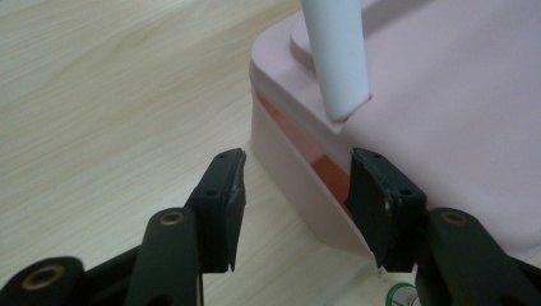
Compute the depth of the surface at (207, 217) in camera coordinates.
(1) 0.074 m
(2) 0.144 m
1
Compute the depth of the surface at (177, 102) in camera coordinates.
(1) 0.193 m
(2) 0.298 m
2
Compute the depth of the surface at (175, 167) in camera coordinates.
(1) 0.280 m
(2) 0.895 m
(3) 0.500 m
1
Compute the depth of the surface at (420, 283) in camera coordinates.
(1) 0.022 m
(2) 0.072 m
(3) 0.040 m
2
Compute the depth of the surface at (83, 105) in camera coordinates.
(1) 0.131 m
(2) 0.283 m
2
